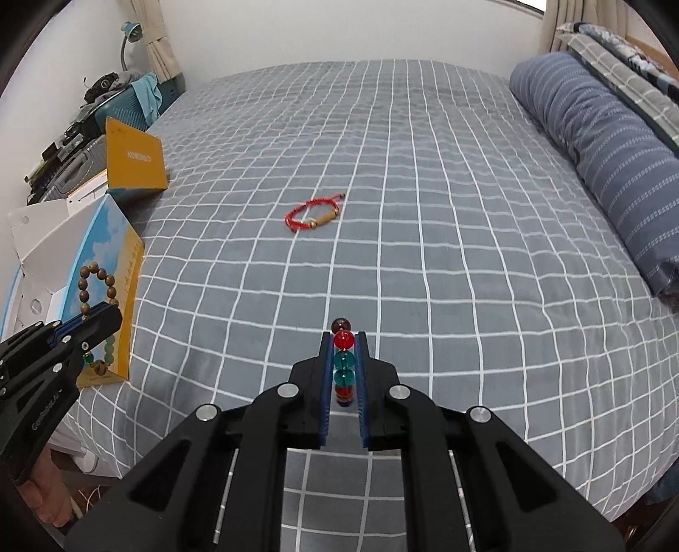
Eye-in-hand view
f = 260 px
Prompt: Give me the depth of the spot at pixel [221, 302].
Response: approx. 0.263 m

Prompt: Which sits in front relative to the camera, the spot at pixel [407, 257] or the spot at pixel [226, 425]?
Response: the spot at pixel [226, 425]

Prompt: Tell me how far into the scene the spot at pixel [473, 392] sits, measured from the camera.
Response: approx. 0.197 m

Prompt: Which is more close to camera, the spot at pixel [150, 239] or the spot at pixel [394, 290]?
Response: the spot at pixel [394, 290]

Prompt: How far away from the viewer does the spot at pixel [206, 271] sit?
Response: approx. 0.289 m

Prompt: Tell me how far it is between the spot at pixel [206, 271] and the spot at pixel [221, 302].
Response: approx. 0.056 m

